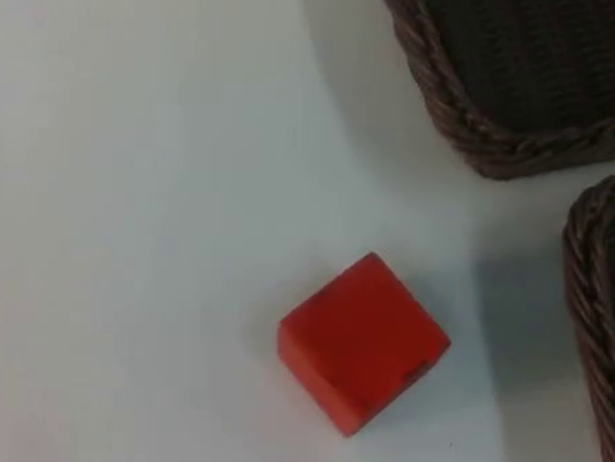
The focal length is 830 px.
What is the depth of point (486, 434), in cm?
36.8
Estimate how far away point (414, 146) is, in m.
0.41
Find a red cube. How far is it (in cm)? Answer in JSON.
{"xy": [361, 341], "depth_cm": 32.0}
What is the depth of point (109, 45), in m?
0.40
